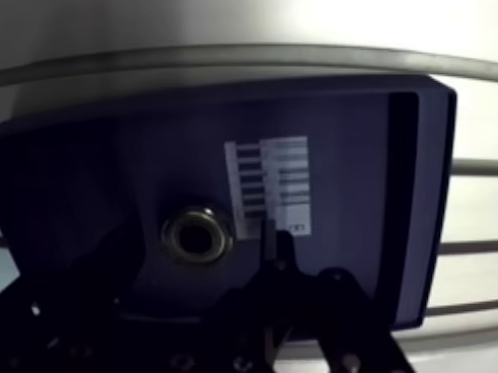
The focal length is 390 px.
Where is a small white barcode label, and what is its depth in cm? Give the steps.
Position in the image: (268, 163)
Edges: (230, 191), (309, 185)
Apparent size = √((309 - 230)² + (191 - 185)²) = 79 px
Actual size ≈ 3.6 cm
Distance = focal length × actual size / apparent size = 390 × 3.6 / 79 = 17.8 cm
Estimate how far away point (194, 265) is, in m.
0.180
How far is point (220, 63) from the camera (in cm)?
15.9
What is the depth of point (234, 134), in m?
0.164
